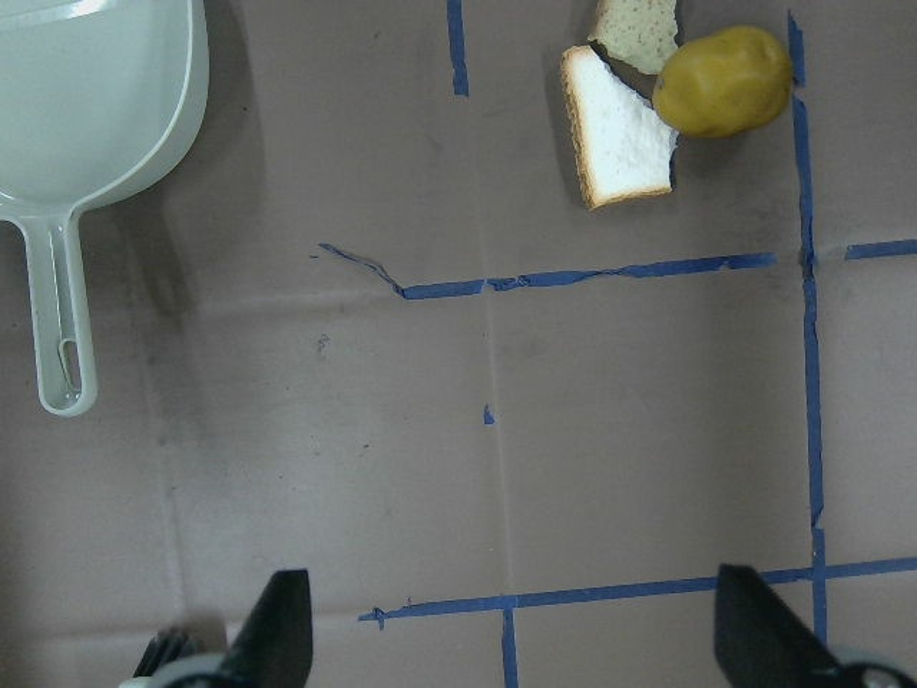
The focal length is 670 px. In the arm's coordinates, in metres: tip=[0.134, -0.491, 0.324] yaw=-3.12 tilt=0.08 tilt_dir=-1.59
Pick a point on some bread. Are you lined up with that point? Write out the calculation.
Bread: pixel (622, 142)
Going straight down, the gripper lands at: (478, 409)
Gap right in the image ≈ 0.101 m
Gap up in the image ≈ 0.185 m
Image right, in the arm's axes = (cos(yaw), sin(yaw)) = (cos(-3.12), sin(-3.12)) = (-1.000, -0.022)
Image up, in the arm's axes = (-sin(yaw), cos(yaw)) = (0.022, -1.000)
Move = gap right · image right + gap up · image up = 0.101 · (-1.000, -0.022) + 0.185 · (0.022, -1.000) = (-0.097, -0.187) m
Goal = tip + move = (0.134, -0.491) + (-0.097, -0.187) = (0.037, -0.678) m
Length of the move = √((-0.097)² + (-0.187)²) = 0.211 m
Lined up (within 0.02 m)? 0.211 ≥ 0.02, so no
